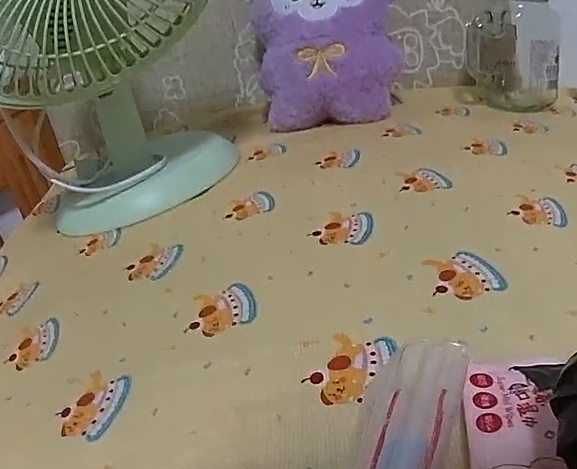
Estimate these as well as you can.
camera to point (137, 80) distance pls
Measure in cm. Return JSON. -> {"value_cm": 55.3}
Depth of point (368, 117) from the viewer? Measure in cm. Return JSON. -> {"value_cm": 46.1}
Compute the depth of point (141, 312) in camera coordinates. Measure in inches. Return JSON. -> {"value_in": 10.0}
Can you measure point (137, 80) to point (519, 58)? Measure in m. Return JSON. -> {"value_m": 0.415}
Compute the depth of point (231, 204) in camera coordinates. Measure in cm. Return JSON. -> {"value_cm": 34.7}
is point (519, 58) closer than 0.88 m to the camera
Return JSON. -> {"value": true}
